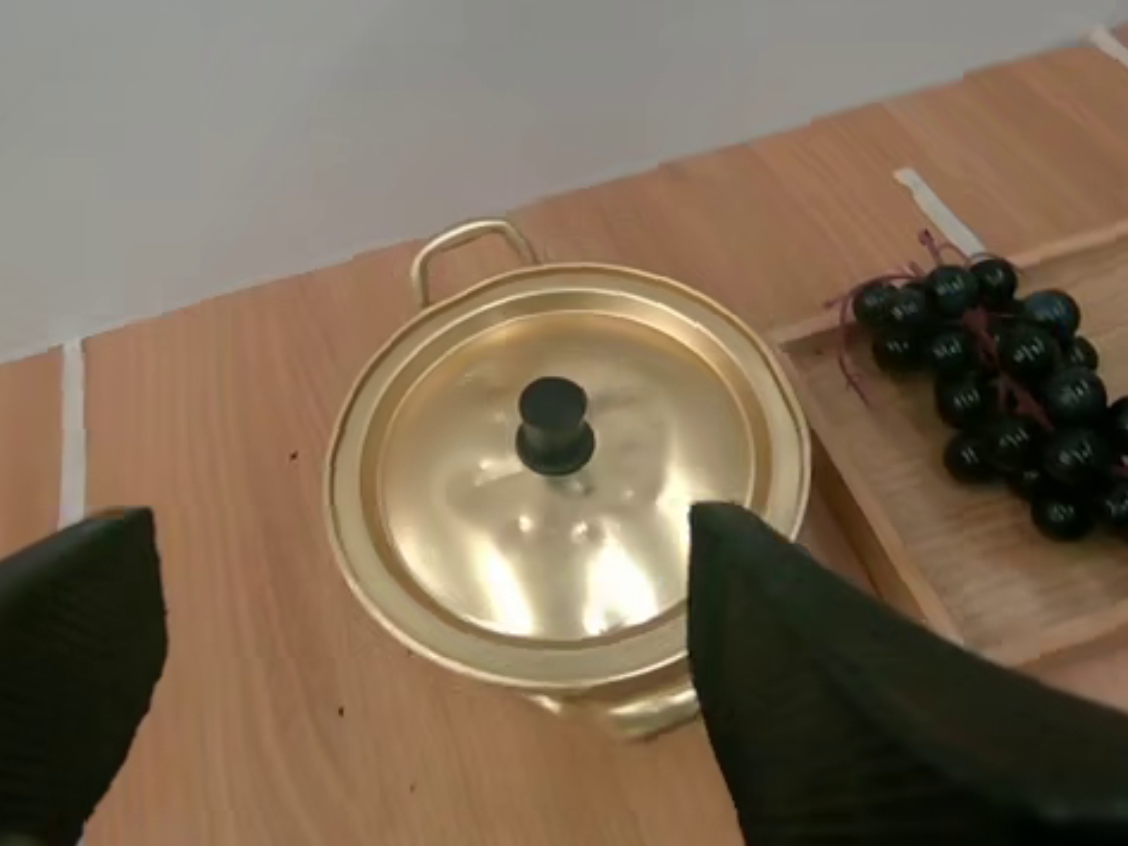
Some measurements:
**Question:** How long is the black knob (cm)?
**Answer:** 3.4

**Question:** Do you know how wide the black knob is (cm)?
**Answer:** 2.2

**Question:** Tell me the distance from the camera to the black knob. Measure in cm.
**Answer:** 30.7

